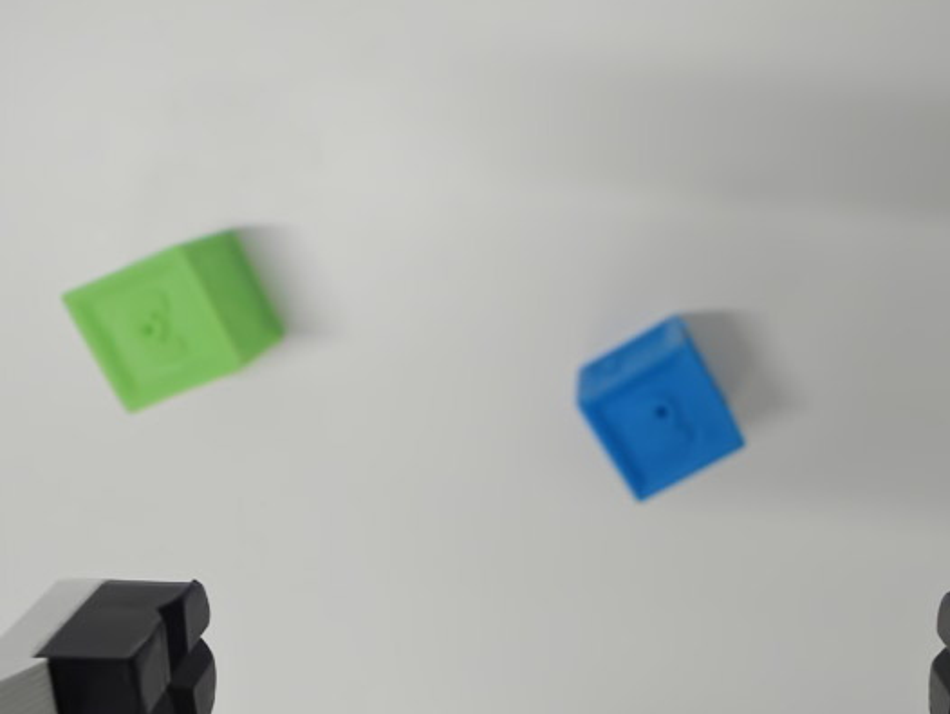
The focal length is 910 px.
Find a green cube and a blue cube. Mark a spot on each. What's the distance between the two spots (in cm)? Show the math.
Green cube: pixel (176, 319), depth ≈ 37.6 cm
Blue cube: pixel (660, 407), depth ≈ 38.6 cm
Difference across the image ≈ 20.2 cm
Depth difference = 38.6 - 37.6 = 1.0 cm
Distance = sqrt(difference across the image^2 + depth difference^2) = sqrt(20.2^2 + 1.0^2) = 20.2 cm
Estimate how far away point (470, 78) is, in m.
0.396
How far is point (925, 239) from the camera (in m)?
0.411
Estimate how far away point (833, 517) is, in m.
0.447
